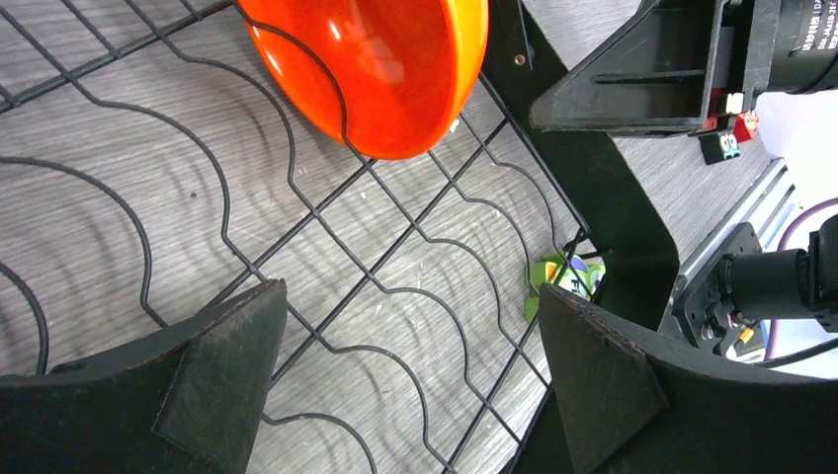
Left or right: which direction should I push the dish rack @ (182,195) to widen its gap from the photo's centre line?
left
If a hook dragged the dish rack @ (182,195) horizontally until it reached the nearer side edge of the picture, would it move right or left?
left
